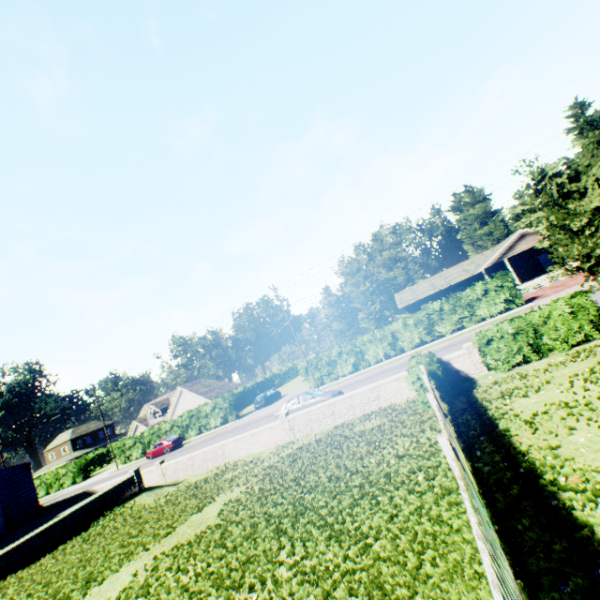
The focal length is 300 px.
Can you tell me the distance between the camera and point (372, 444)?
28.5 ft

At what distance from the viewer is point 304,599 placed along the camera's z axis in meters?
3.94

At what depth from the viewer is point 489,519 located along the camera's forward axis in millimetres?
3676

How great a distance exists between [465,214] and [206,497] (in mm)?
87839

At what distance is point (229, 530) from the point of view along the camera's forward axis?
690 centimetres

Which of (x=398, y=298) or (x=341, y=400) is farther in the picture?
(x=398, y=298)

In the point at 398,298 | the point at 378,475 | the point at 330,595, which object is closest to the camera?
the point at 330,595

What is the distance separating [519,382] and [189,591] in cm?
952

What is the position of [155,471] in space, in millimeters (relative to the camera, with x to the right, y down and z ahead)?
(-9596, 11335, 19875)

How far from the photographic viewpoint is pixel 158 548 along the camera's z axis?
748cm

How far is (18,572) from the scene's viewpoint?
1098cm

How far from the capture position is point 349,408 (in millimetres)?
15188

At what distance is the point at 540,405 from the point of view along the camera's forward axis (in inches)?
250

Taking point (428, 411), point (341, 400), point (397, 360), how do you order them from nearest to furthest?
point (428, 411) → point (341, 400) → point (397, 360)

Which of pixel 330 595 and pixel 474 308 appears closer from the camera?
pixel 330 595

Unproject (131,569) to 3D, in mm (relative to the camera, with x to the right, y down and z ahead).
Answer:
(-3832, 6138, 6832)

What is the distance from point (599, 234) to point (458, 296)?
18212mm

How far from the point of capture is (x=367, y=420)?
13.4 m

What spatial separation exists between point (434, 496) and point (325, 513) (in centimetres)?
217

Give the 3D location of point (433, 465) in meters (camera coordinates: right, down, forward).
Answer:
(2.52, 3.13, 5.67)

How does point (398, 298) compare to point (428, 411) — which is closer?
point (428, 411)

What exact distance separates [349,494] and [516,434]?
132 inches

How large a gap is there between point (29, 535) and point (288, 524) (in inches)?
551
